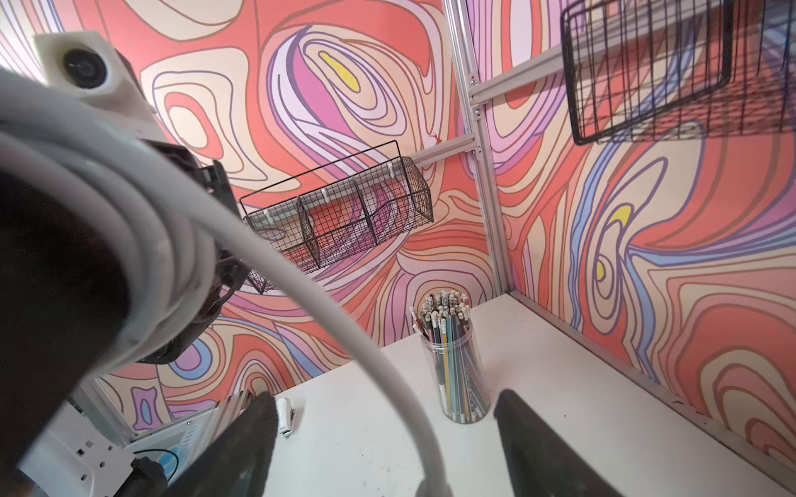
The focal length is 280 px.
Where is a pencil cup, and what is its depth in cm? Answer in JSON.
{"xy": [454, 361], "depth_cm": 41.6}
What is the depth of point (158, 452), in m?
0.602
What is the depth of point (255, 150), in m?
0.582
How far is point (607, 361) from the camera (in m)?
0.477
